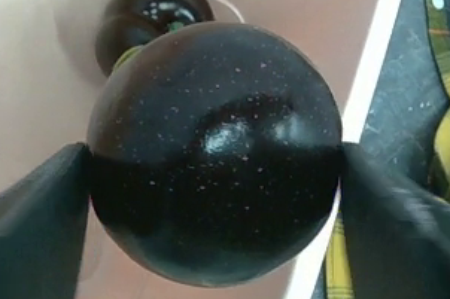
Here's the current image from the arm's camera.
To fit around the glossy dark purple-brown fruit at (215, 133), the fingers should spread 6 centimeters.
